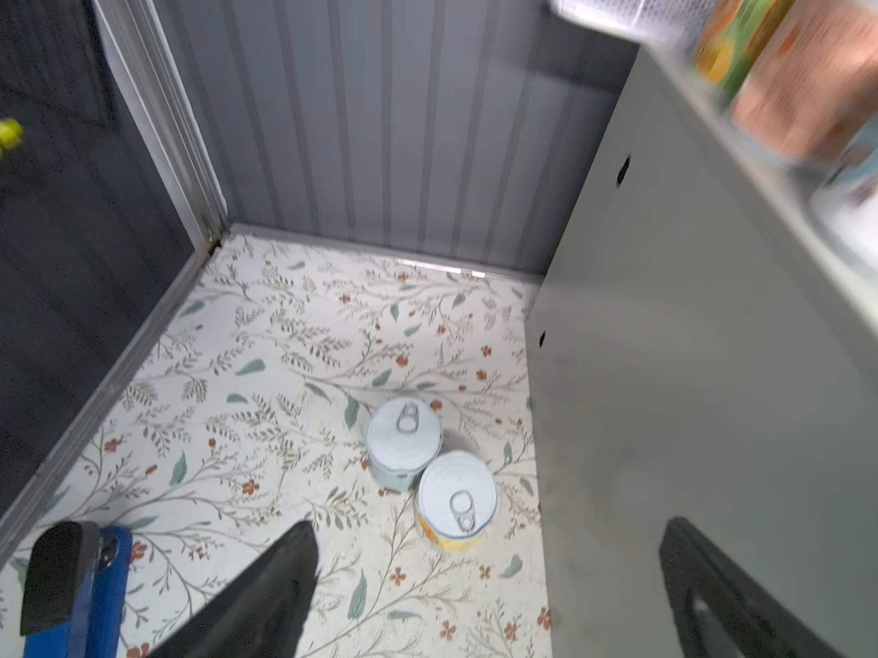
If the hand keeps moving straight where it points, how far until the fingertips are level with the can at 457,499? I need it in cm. 17.9
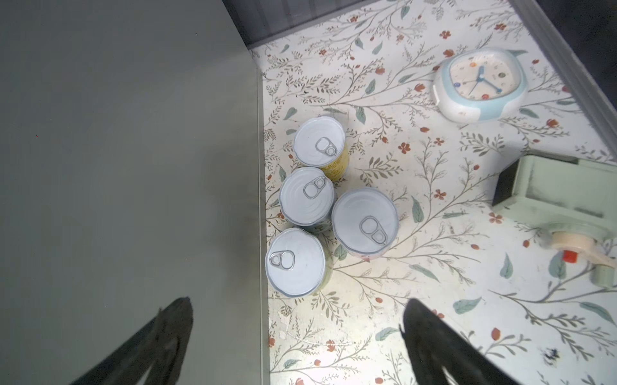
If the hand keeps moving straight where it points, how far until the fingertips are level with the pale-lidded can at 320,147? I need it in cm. 23.0
